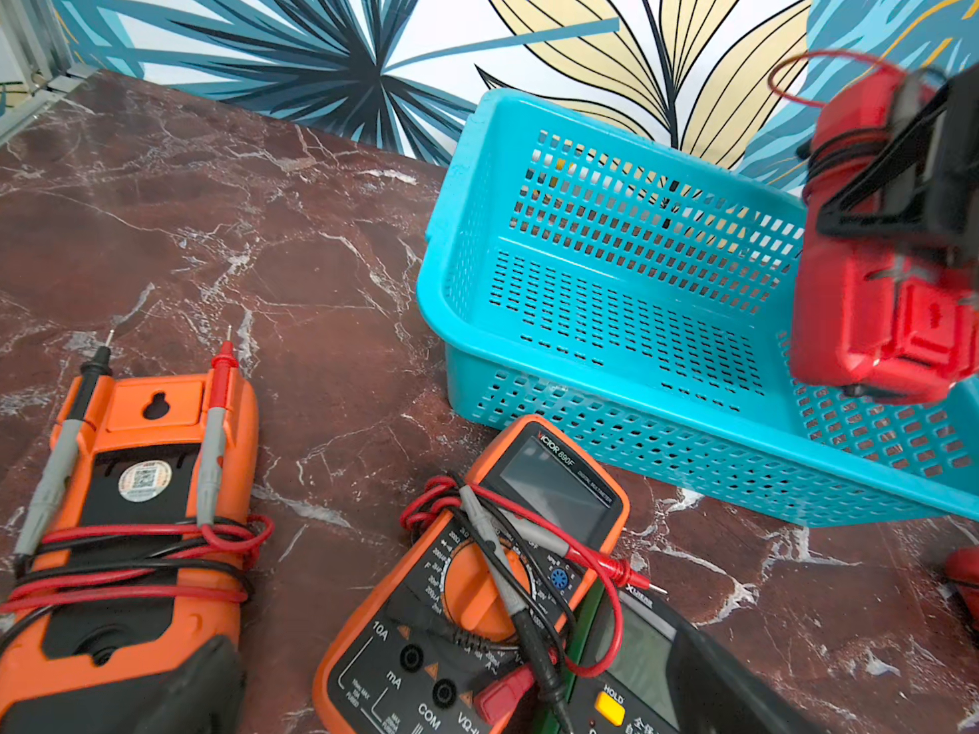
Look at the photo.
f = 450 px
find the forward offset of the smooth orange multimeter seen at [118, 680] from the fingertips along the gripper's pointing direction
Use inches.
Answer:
Approx. 1.4 inches.
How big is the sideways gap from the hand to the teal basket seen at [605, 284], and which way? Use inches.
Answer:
Just about 5.5 inches to the right.
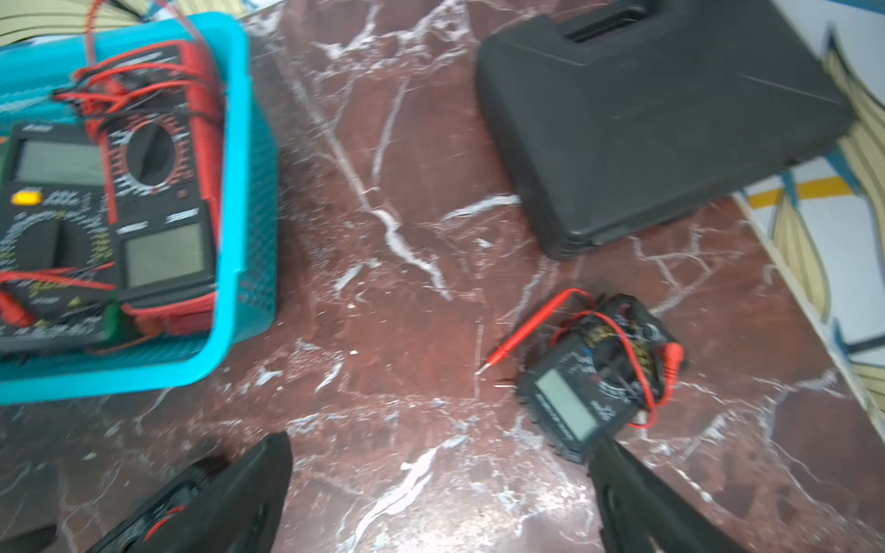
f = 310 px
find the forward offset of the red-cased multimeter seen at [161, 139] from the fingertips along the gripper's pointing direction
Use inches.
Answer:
Approx. 7.1 inches.
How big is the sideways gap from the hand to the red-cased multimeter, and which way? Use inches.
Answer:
Just about 8.0 inches to the left.
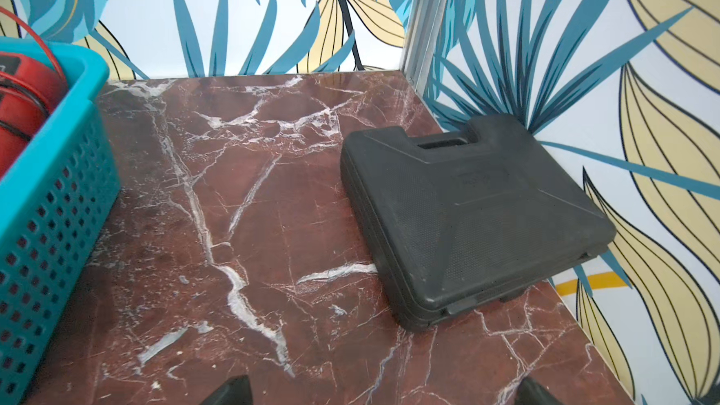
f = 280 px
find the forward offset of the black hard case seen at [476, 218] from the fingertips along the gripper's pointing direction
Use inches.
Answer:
Approx. 6.3 inches.
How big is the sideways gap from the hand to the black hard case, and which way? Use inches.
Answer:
Just about 3.3 inches to the right.
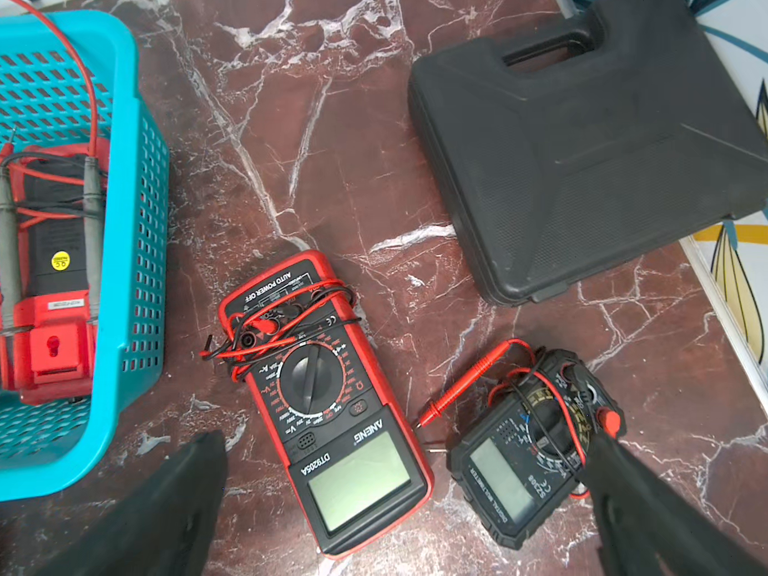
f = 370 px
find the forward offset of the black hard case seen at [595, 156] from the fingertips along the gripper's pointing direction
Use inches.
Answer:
Approx. 8.0 inches.
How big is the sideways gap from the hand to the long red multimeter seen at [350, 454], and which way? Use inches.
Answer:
Just about 1.4 inches to the left.
